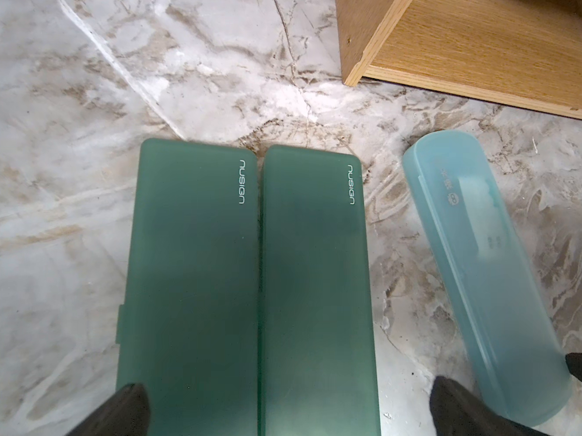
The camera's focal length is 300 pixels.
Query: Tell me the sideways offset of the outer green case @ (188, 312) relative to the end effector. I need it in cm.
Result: My estimate is 5.3 centimetres to the left.
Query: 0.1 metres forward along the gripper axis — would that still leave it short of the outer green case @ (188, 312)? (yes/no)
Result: No.
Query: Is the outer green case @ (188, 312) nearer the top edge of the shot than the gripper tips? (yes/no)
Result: Yes.
